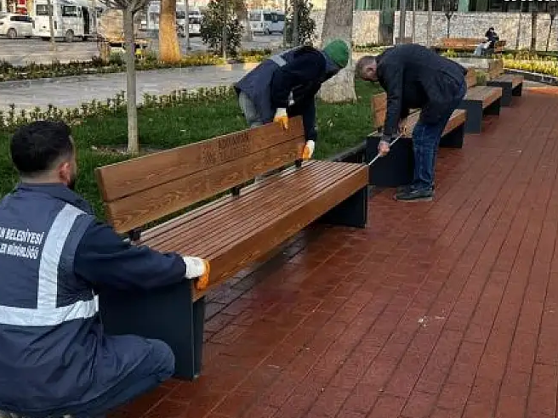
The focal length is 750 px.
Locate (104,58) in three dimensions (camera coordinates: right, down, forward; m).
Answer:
(-4.97, -4.30, 21.62)

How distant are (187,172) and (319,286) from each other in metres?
1.19

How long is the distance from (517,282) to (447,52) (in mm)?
27677

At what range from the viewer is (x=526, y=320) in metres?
4.26

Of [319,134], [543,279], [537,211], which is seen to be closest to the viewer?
[543,279]

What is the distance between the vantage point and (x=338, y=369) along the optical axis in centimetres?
367

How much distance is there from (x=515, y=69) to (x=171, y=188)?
22.7 m

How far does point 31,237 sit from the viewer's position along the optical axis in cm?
254

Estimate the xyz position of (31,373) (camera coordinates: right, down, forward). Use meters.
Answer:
(-0.85, 0.57, 2.60)

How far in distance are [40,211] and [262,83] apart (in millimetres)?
3495

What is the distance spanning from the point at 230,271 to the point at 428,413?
1.14m

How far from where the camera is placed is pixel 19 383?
2.63m

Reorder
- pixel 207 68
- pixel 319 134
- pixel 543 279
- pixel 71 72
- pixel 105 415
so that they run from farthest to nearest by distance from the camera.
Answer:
pixel 207 68
pixel 71 72
pixel 319 134
pixel 543 279
pixel 105 415

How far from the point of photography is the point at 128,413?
10.7 ft

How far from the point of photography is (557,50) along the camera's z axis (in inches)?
1491

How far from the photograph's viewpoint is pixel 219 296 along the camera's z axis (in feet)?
15.1

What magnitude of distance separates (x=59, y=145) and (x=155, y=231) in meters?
1.37

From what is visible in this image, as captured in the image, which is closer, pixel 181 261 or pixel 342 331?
pixel 181 261

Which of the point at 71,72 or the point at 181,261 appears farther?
the point at 71,72

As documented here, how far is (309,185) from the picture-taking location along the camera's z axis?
528 cm

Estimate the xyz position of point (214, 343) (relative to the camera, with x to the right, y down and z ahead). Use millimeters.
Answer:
(-336, 709, 3950)

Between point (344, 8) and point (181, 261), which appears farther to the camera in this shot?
point (344, 8)

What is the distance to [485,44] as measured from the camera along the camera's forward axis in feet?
96.8
